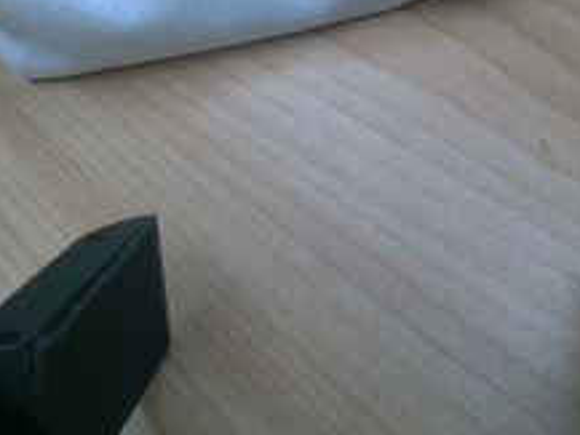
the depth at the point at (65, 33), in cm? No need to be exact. 12 cm.
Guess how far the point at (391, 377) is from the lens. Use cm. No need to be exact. 10 cm.
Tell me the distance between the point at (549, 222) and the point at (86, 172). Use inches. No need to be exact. 4 in.
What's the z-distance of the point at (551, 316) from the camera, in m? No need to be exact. 0.10 m.
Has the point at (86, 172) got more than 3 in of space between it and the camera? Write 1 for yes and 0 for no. 1
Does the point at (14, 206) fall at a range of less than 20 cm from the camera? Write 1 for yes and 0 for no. 1
